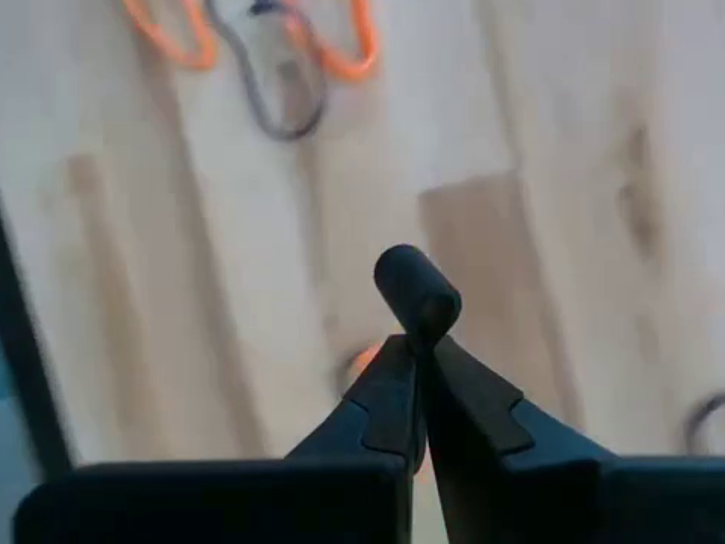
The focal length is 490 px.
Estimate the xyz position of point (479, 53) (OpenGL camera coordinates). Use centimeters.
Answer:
(4.4, 8.2, -18.3)

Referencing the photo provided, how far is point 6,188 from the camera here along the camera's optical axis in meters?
0.22

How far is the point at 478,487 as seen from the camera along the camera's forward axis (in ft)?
0.21

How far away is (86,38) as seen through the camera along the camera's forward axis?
20.7 centimetres

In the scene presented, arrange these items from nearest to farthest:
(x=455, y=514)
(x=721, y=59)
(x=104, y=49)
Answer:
(x=455, y=514) → (x=721, y=59) → (x=104, y=49)

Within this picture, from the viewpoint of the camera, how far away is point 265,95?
198 millimetres

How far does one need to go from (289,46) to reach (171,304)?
11.8cm

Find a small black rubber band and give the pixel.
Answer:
(417, 292)

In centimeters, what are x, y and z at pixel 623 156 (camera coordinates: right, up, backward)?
(9.8, 4.3, -17.9)

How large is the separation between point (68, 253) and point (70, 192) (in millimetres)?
27

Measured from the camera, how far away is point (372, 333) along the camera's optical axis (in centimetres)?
20.2

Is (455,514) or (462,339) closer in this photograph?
(455,514)

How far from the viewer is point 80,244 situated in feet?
0.72

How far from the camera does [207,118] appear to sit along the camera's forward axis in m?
0.20

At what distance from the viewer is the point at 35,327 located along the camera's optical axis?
0.744 feet

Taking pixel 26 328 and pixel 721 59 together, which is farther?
pixel 26 328

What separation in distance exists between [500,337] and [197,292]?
0.422ft
